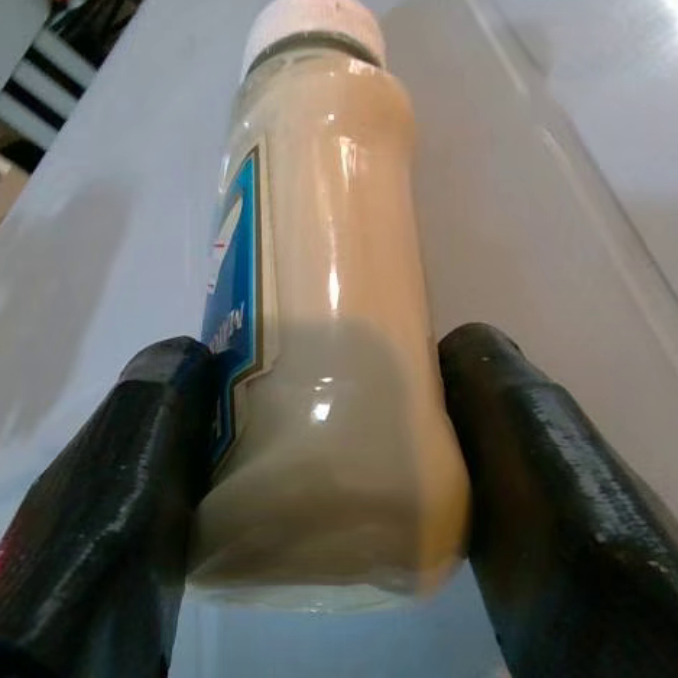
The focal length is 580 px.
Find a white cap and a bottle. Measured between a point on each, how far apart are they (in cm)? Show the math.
White cap: pixel (307, 9), depth: about 13.3 cm
Bottle: pixel (336, 508), depth: about 6.8 cm
Difference across the image: about 9.4 cm
Depth difference = 13.3 - 6.8 = 6.5 cm
Total distance = sqrt(difference across the image^2 + depth difference^2) = sqrt(9.4^2 + 6.5^2) = 11.4 cm
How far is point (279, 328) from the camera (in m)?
0.083
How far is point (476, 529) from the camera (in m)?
0.072
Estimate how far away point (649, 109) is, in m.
0.126
